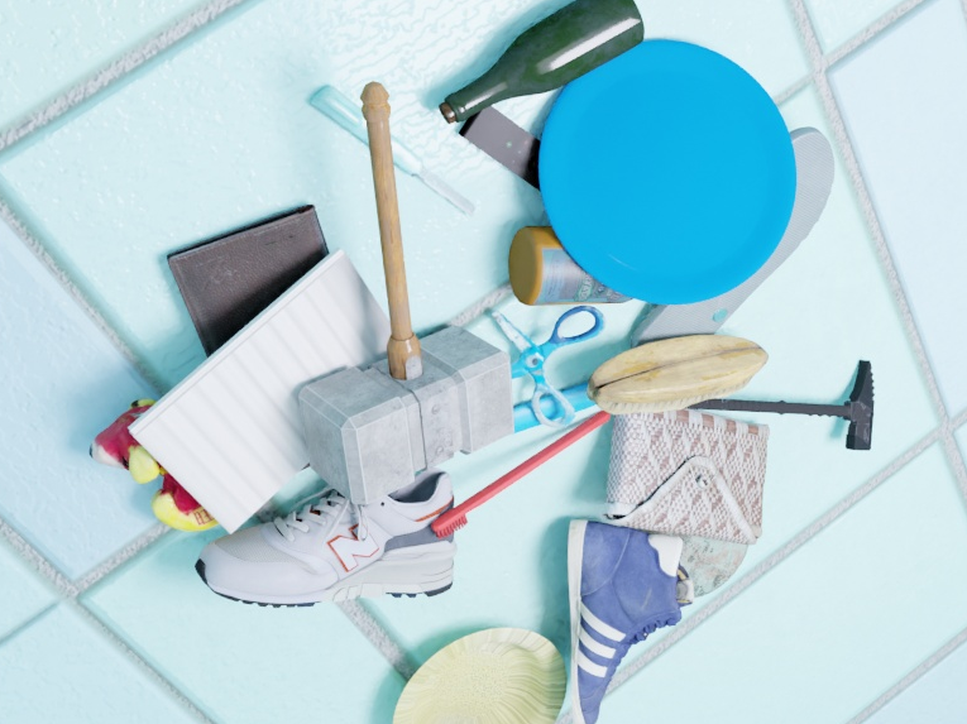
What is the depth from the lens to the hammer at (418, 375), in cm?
89.9
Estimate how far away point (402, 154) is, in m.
0.918
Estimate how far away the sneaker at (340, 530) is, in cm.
100.3
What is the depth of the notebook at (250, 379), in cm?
92.5
